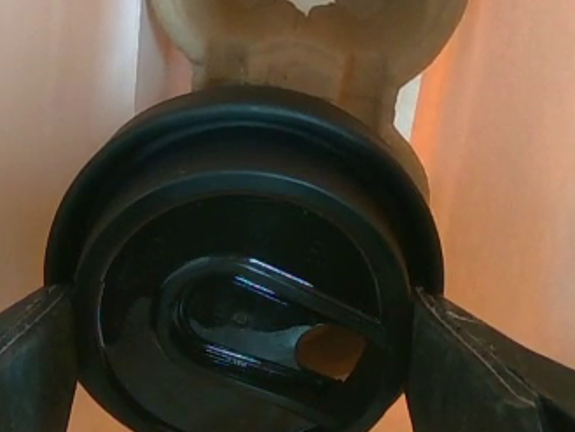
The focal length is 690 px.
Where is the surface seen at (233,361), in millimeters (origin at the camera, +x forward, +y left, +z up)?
(143, 11, -30)

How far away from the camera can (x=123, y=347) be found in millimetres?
141

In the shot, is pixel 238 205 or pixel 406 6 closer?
pixel 238 205

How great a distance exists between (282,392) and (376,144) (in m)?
0.054

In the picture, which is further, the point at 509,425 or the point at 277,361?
the point at 277,361

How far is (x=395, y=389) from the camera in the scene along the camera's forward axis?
5.50 inches

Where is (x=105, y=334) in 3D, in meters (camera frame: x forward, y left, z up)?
(0.139, 0.037, -0.024)

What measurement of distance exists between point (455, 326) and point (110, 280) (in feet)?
0.214

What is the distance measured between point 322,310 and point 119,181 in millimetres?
47

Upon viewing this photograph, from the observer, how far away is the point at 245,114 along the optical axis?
0.134 meters

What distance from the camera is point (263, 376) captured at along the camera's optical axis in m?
0.144

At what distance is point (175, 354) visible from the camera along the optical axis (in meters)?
0.140

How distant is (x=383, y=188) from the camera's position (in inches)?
5.59

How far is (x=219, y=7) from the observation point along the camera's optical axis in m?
0.212

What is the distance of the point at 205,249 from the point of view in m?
0.134

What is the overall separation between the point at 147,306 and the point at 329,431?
46 millimetres

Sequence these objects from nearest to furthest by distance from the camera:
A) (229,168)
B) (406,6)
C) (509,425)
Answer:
(509,425)
(229,168)
(406,6)

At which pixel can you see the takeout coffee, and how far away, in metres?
(242, 301), 0.140 metres
